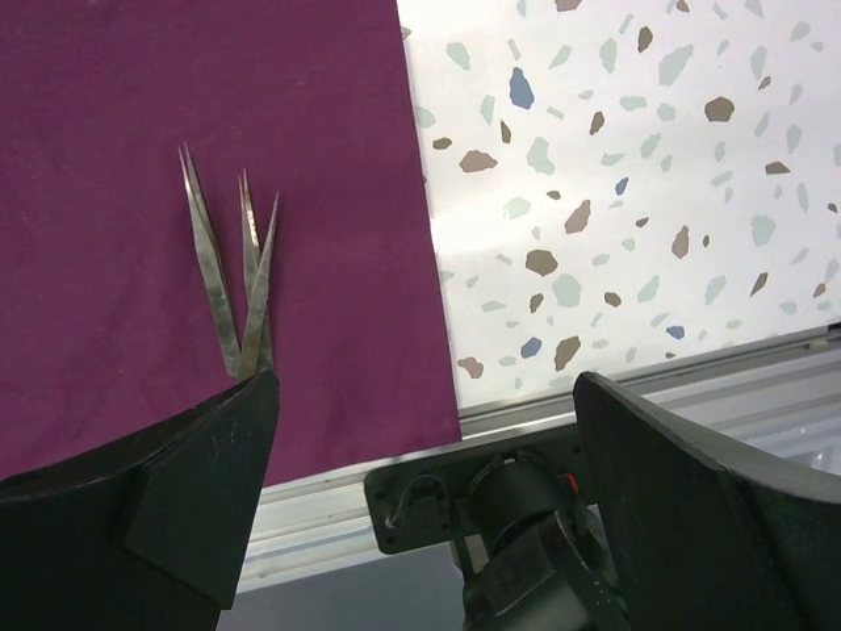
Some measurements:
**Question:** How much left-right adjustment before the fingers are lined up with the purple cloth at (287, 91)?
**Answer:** 2.8 in to the left

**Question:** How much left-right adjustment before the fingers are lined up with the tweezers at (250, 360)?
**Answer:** 4.1 in to the left

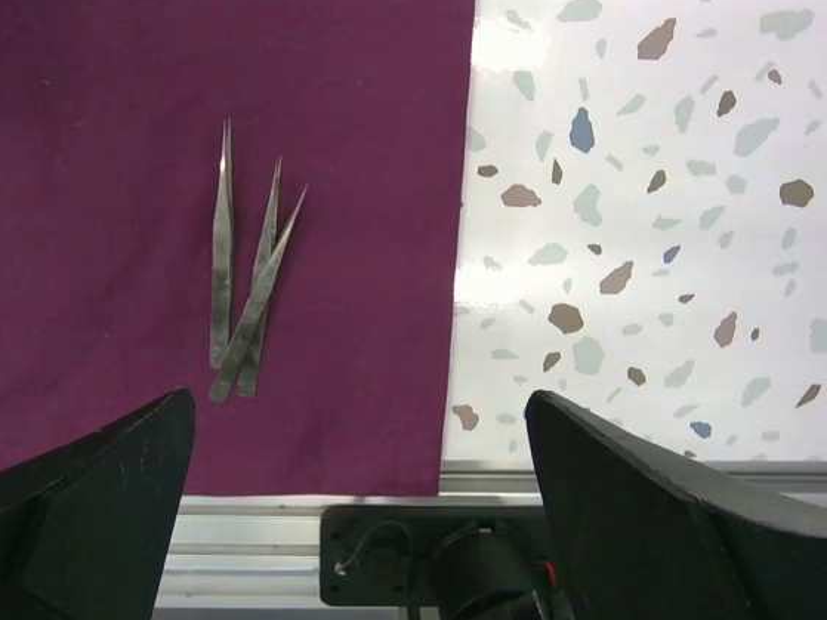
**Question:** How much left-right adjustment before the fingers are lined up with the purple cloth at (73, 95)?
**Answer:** 5.5 in to the left

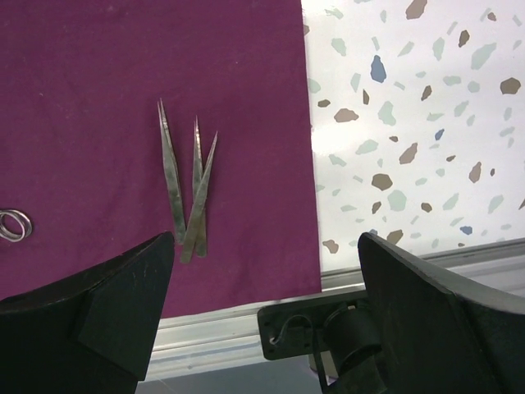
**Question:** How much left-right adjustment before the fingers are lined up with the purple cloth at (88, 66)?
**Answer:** 5.3 in to the left

